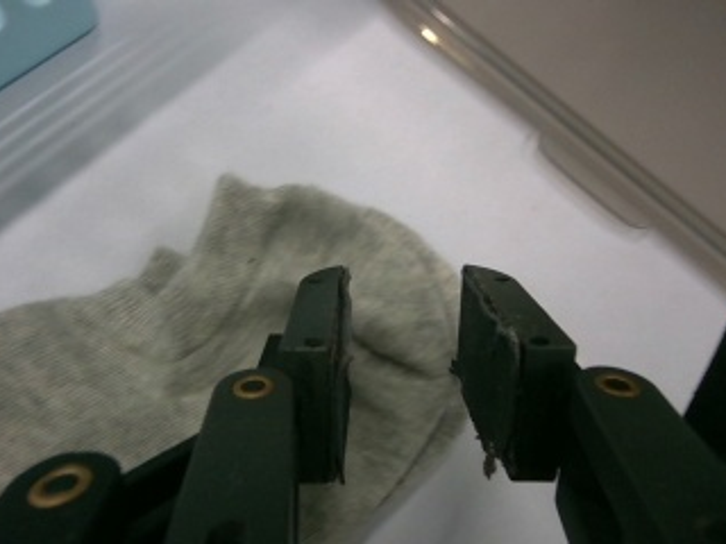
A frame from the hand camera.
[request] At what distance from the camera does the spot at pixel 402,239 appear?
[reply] ~115 mm
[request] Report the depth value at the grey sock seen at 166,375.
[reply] ~100 mm
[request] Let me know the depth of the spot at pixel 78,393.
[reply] ~96 mm
